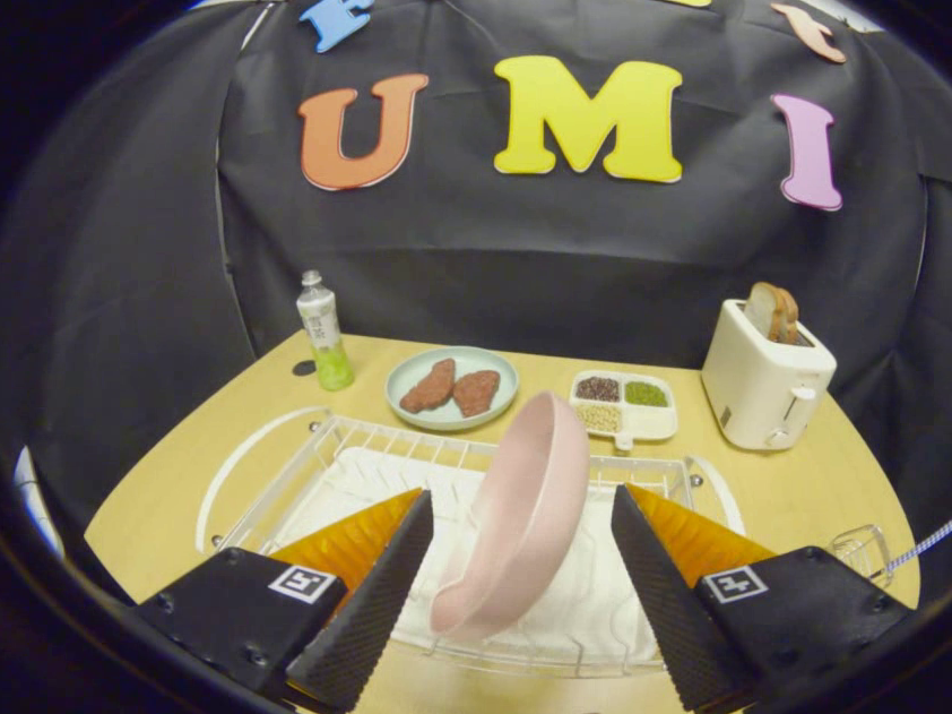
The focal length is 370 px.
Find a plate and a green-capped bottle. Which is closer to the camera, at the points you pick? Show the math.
Plate: at (475, 359), depth ~ 64.1 cm
Green-capped bottle: at (319, 300), depth ~ 47.6 cm
Compare the depths: 47.6 < 64.1
Closer to the camera: green-capped bottle
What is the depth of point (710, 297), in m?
0.66
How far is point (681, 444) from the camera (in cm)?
45.8
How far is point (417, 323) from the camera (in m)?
0.77
